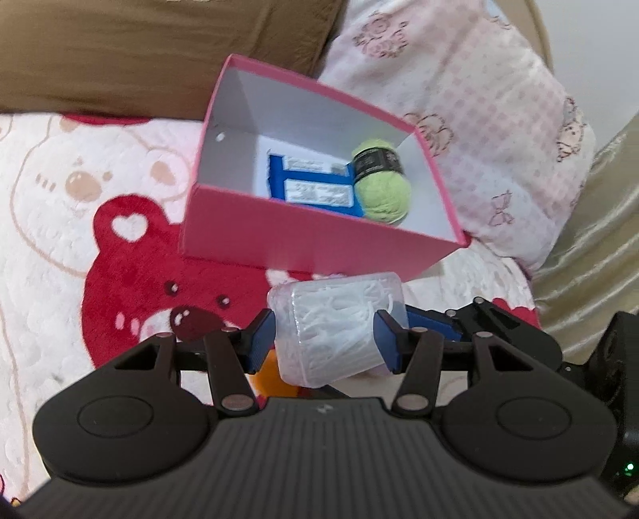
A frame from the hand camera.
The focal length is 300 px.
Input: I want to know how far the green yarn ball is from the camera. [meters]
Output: 0.359
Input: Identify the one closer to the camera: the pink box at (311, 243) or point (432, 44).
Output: pink box at (311, 243)
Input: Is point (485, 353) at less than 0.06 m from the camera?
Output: No
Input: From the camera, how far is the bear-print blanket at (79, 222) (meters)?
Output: 0.215
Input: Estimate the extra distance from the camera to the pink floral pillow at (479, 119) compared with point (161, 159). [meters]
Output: 0.108
